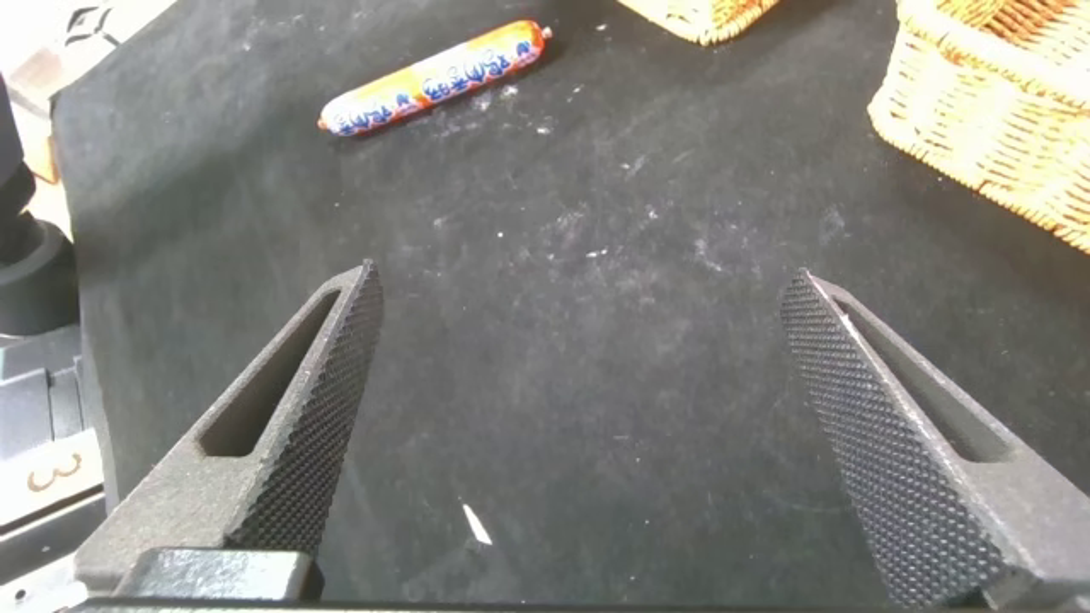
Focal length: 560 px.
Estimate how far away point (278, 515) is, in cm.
8.5
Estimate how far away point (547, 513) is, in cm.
24.8
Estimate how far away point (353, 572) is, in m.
0.266
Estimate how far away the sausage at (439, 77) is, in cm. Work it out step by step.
Real size ≈ 17.6 cm
Edges: (321, 128), (550, 31)
Apparent size = √((550 - 321)² + (128 - 31)²) = 249 px
Depth = focal length × real size / apparent size = 560 × 17.6 / 249 = 39.6 cm
